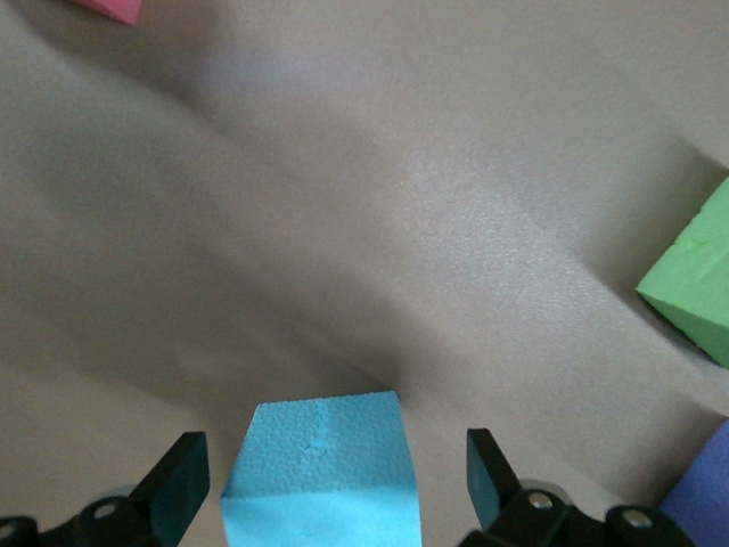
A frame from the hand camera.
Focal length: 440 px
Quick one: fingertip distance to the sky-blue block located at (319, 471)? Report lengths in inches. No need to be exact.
1
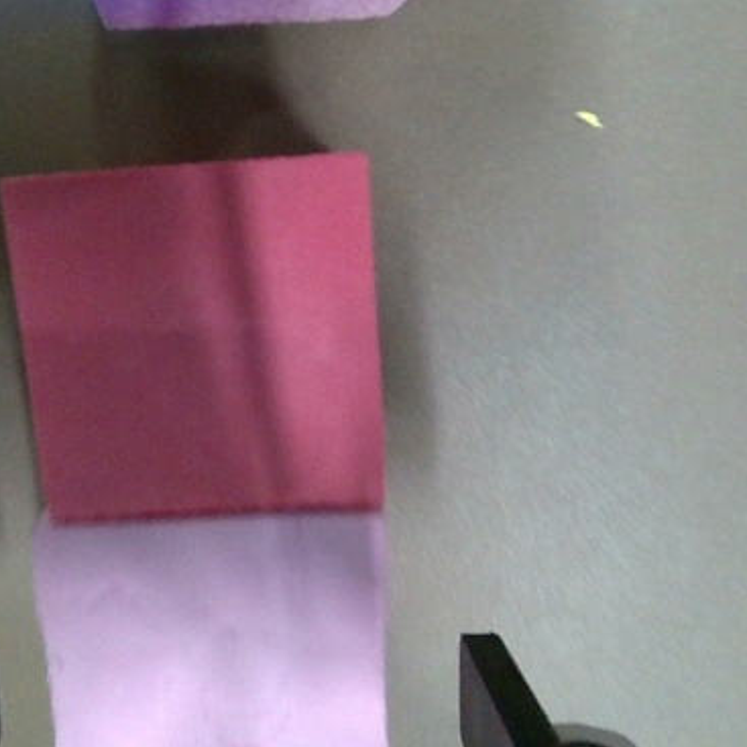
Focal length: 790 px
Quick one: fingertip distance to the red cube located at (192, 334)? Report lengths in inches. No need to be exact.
3
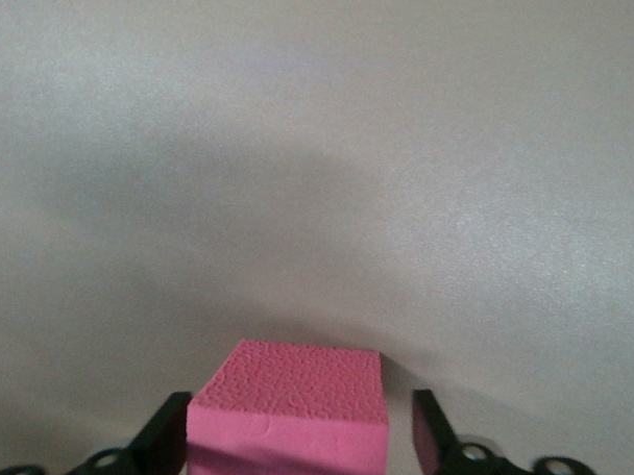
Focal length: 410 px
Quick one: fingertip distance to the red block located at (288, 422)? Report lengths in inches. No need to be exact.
2
